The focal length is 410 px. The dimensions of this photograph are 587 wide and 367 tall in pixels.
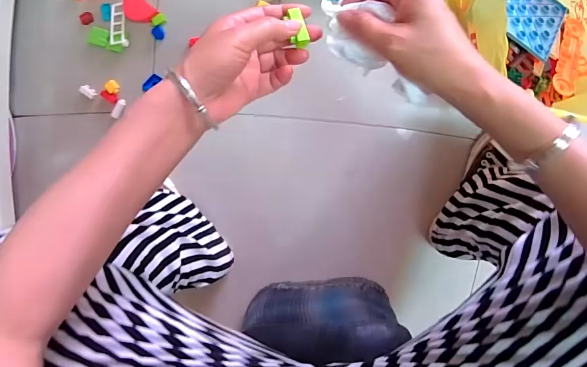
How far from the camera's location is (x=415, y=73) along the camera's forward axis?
263 millimetres

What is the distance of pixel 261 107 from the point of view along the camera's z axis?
2.151 feet

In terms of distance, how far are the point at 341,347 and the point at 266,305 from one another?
16.9 cm

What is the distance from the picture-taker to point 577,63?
0.513 meters

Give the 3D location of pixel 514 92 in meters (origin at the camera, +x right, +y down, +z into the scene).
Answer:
(0.146, -0.064, 0.237)

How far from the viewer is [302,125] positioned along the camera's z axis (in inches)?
26.24

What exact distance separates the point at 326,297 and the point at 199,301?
0.237 m

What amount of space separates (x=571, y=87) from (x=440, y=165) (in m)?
0.271

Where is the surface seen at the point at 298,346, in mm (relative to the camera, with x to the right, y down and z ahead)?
(8, 208, 494)

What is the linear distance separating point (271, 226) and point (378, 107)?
270 mm

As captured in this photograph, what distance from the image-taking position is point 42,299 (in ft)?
0.696

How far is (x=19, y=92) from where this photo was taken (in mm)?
662

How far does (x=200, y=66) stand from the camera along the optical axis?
0.283 metres

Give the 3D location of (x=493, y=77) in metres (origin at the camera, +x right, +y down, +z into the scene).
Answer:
(0.132, -0.073, 0.241)

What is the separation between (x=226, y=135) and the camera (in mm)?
660

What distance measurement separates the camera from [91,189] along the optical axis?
244mm
